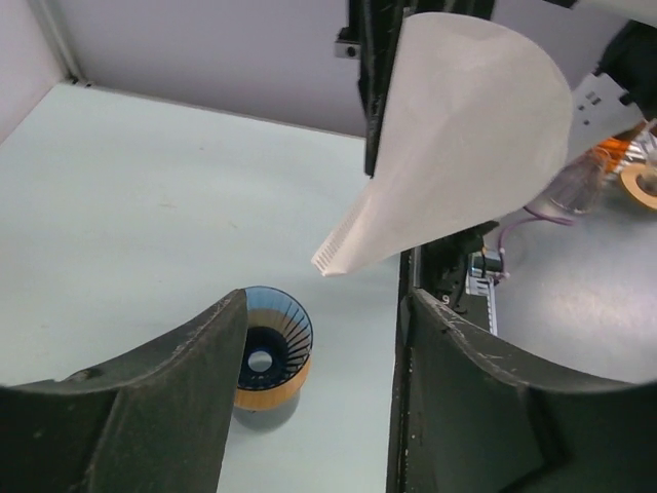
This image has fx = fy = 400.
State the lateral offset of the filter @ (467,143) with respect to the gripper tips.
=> 0.051 m right
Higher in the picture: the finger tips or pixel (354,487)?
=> the finger tips
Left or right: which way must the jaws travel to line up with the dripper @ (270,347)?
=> left
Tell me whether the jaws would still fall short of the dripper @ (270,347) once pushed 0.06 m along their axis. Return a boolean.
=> true
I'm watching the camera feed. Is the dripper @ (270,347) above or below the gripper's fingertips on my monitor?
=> below
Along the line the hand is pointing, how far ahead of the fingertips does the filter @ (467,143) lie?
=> 0.040 m
